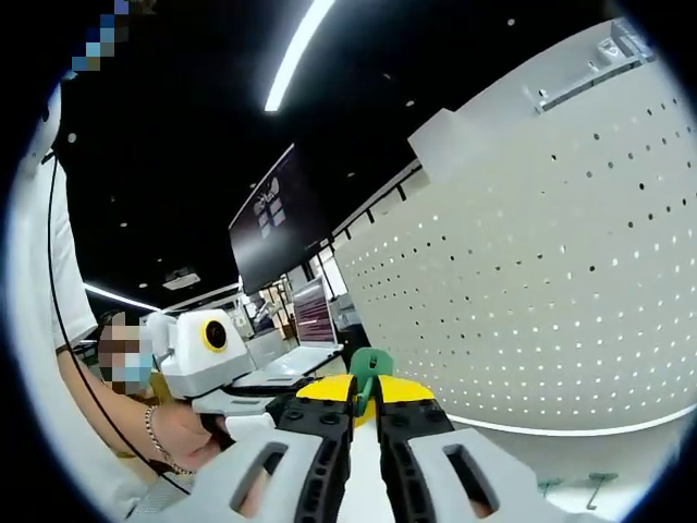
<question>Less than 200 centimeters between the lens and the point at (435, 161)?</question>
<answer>No.</answer>
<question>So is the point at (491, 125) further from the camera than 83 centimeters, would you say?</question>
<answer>Yes.</answer>
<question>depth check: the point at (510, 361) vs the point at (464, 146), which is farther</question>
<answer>The point at (464, 146) is further away.</answer>
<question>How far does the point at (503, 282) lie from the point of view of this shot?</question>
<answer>That's 21 centimeters.</answer>
